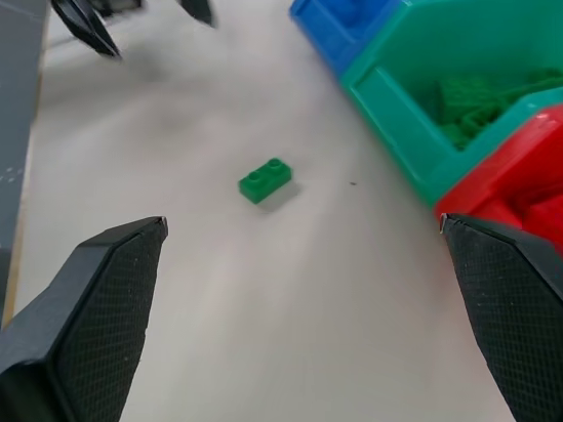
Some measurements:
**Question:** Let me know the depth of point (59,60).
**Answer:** The depth is 362 mm.

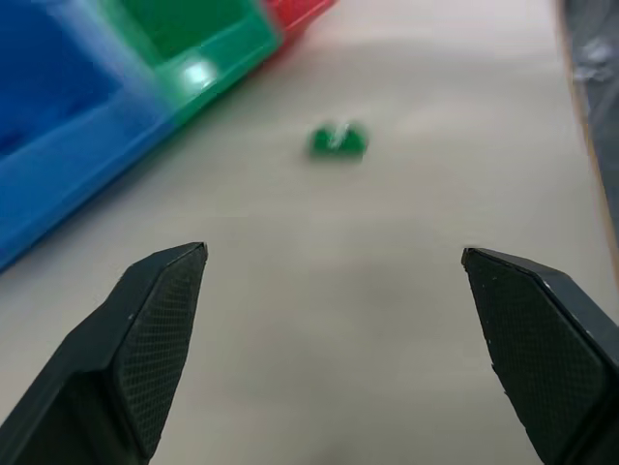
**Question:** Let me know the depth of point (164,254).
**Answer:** The depth is 83 mm.

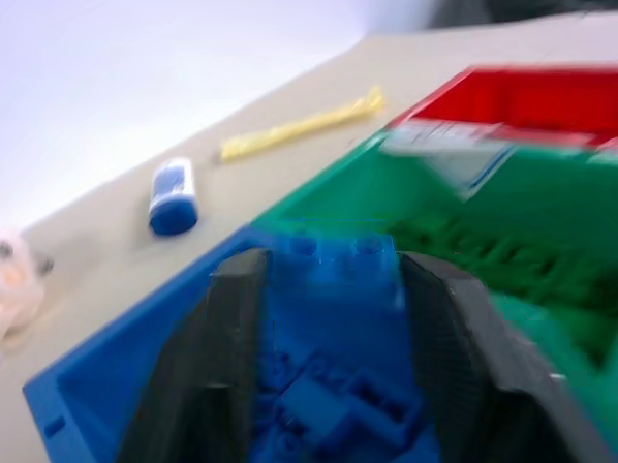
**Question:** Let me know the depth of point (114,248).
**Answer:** The depth is 428 mm.

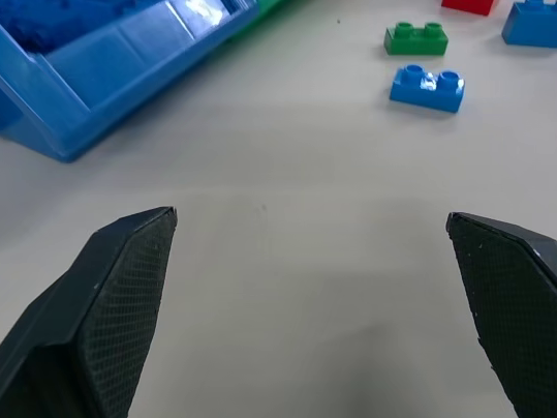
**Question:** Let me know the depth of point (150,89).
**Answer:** The depth is 167 mm.

